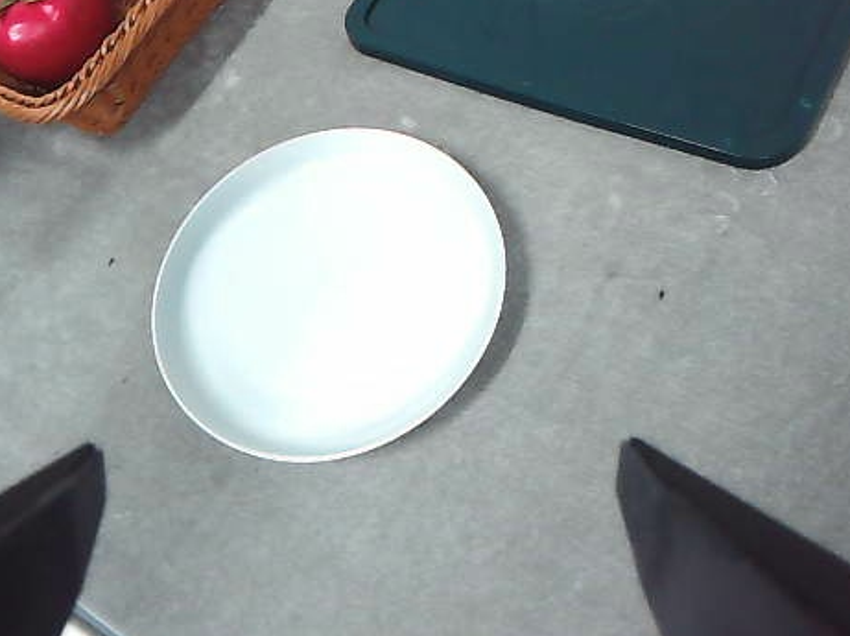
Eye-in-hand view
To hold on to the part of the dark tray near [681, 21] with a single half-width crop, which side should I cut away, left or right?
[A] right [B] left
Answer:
[B]
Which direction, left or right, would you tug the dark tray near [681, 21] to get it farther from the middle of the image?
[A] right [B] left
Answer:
[A]
